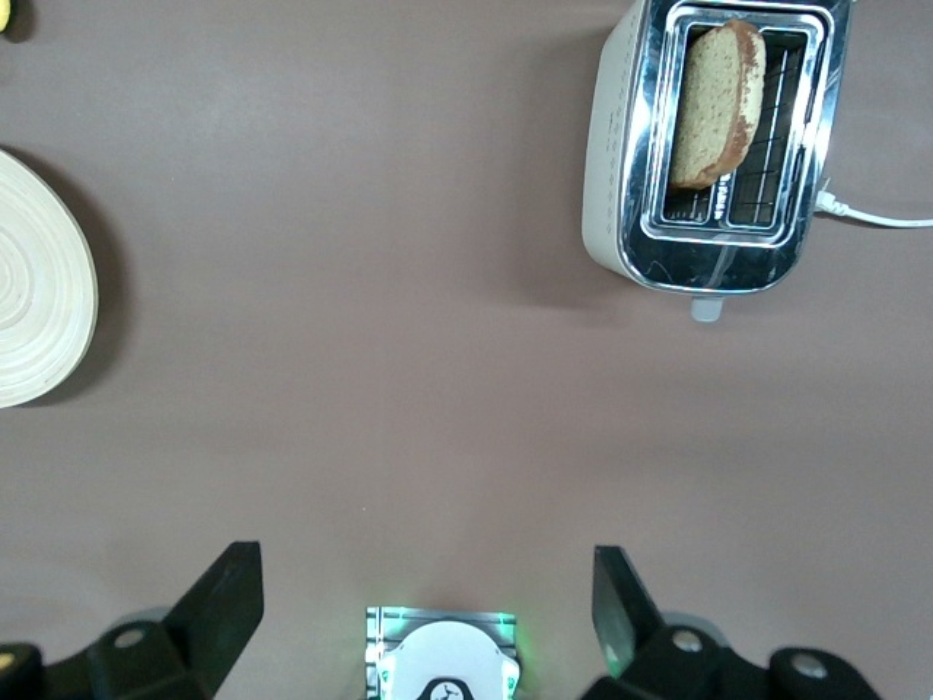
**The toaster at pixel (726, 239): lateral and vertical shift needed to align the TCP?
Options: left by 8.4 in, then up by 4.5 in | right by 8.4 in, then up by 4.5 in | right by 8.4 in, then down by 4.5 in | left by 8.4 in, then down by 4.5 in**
right by 8.4 in, then up by 4.5 in

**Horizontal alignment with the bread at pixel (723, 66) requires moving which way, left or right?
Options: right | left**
right

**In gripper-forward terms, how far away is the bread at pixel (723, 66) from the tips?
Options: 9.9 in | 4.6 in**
9.9 in

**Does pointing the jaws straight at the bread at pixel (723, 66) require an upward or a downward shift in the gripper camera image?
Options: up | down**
up

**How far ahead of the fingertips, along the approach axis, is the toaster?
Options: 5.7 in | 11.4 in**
11.4 in

